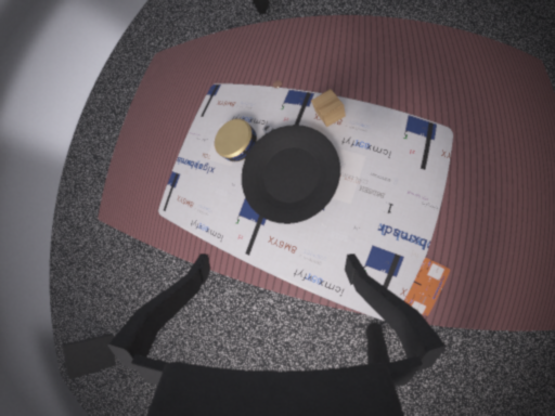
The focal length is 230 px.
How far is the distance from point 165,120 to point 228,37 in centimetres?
31.2

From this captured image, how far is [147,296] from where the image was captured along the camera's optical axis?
1623 millimetres

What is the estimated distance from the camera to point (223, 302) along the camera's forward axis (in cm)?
138.0

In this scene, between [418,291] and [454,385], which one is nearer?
[418,291]

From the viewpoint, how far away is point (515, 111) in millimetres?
269

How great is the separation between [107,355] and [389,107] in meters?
2.970

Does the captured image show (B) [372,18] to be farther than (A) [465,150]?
Yes

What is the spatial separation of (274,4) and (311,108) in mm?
2216

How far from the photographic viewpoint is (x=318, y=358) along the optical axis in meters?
1.131

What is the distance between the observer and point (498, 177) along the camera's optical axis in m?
0.281

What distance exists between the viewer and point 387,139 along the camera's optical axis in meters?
0.365

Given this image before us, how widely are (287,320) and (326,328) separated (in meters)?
0.230

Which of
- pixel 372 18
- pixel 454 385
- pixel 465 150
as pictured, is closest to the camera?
pixel 465 150

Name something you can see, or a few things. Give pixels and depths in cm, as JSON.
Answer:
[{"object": "block", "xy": [328, 107], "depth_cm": 36.5}, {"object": "can", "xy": [234, 140], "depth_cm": 42.8}, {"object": "plate", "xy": [291, 174], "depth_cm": 41.2}, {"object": "card", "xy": [427, 286], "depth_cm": 30.7}]

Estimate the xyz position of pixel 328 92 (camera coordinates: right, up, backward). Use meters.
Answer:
(0.091, 0.204, -0.369)

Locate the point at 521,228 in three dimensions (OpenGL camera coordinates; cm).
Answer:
(44.2, -3.6, -25.1)

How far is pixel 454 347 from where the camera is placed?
0.869 metres

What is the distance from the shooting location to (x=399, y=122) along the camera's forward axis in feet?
1.182
